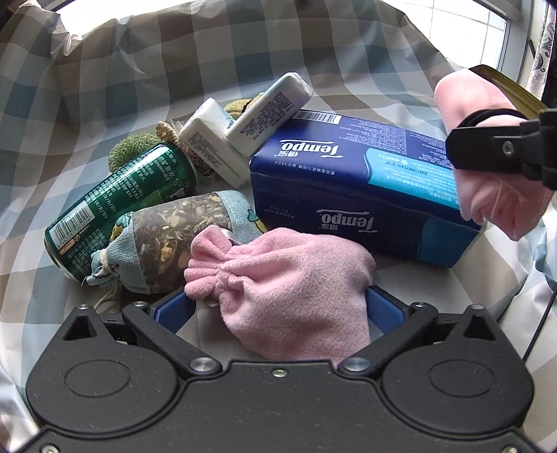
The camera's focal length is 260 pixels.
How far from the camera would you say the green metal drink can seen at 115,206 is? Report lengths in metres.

0.165m

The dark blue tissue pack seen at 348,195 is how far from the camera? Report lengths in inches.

6.0in

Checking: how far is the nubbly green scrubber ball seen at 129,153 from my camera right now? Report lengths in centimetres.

21.1cm

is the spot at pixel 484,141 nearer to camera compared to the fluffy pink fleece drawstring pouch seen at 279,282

yes

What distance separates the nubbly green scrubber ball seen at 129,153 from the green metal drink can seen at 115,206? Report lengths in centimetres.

7.5cm

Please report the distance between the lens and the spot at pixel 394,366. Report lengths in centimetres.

5.6cm

